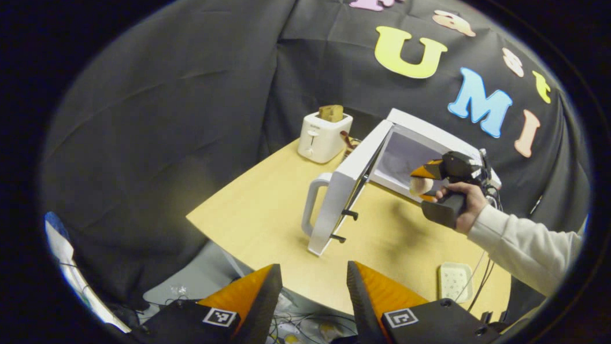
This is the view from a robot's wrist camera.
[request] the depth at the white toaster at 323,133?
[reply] 614 millimeters
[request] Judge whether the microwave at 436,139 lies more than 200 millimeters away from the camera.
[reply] Yes
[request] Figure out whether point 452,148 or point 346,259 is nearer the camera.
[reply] Point 346,259
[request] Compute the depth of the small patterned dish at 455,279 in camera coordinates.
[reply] 300 millimeters
